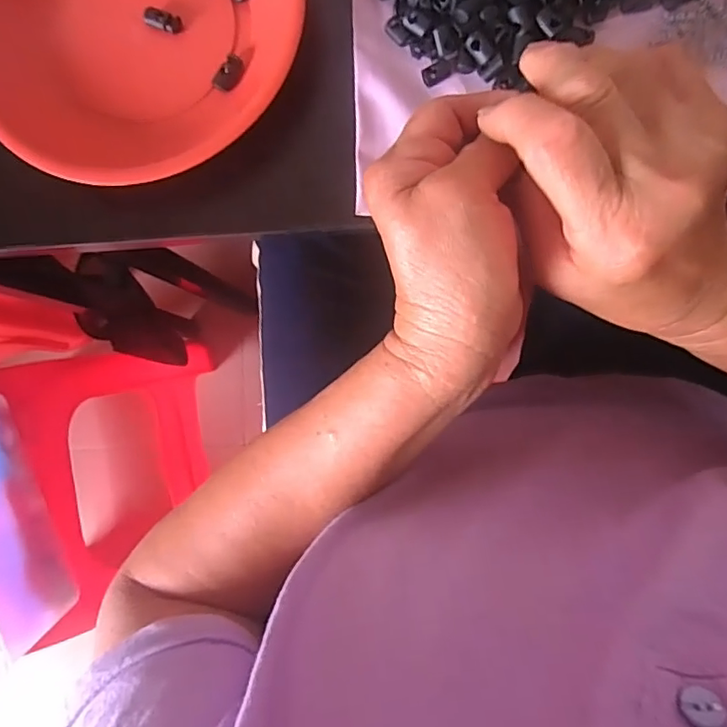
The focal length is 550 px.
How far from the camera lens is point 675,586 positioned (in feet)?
0.656

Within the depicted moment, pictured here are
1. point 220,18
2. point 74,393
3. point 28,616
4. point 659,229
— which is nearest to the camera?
point 659,229

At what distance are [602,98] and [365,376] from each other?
0.140 meters

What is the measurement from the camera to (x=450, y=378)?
226 millimetres

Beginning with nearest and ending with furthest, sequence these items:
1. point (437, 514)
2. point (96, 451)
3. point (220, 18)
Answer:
point (437, 514) → point (220, 18) → point (96, 451)

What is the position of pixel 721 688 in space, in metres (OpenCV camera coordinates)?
(0.113, 0.102, 0.182)

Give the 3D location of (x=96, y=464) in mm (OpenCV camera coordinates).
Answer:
(-531, 197, 1103)

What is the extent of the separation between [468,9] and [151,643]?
33.7 cm

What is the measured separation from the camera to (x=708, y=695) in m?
0.182

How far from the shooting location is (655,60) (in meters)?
0.196

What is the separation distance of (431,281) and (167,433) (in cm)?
79.0

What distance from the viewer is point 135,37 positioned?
30.9cm

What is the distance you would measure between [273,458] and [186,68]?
0.746 feet

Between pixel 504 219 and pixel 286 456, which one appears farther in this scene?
pixel 286 456

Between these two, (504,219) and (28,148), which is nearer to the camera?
(504,219)

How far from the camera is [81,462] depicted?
108.0cm

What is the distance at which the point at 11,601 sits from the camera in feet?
1.732

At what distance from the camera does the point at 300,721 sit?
18.9 centimetres

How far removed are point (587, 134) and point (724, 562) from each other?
16.4 cm

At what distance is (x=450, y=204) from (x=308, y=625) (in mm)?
169

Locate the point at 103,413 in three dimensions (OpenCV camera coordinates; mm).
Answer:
(-508, 94, 1074)

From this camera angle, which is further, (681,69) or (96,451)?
(96,451)

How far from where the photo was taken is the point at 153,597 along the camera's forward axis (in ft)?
0.945
